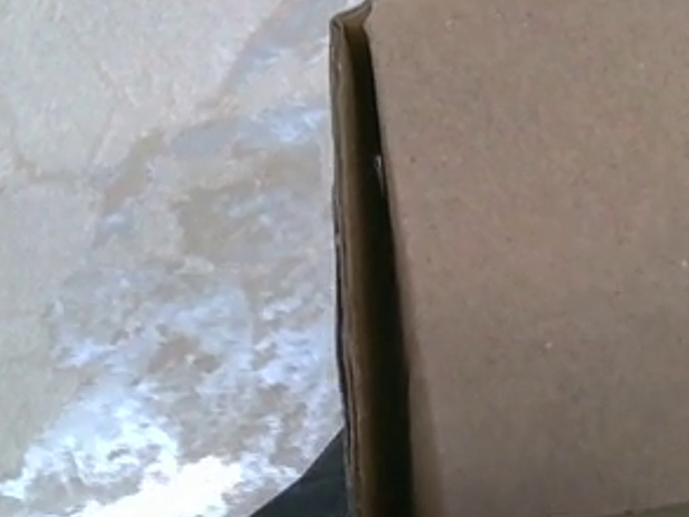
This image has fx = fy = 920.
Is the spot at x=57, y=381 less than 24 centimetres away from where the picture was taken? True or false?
true
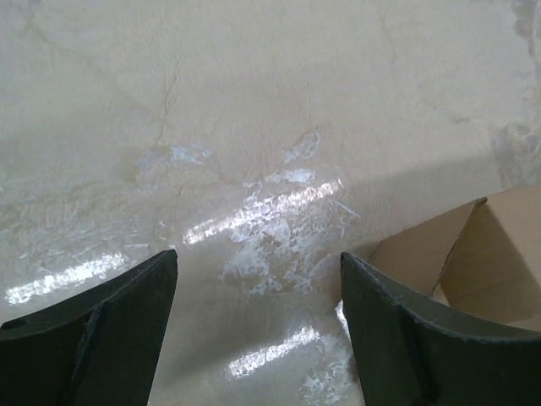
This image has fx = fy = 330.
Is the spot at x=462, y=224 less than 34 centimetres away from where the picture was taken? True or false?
true
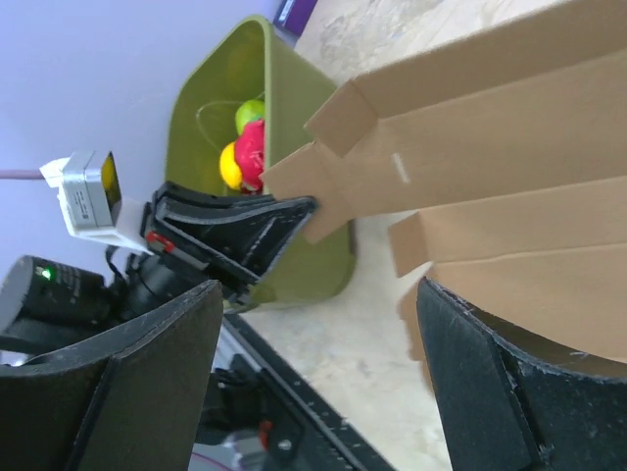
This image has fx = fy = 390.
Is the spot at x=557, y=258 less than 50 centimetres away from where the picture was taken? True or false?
true
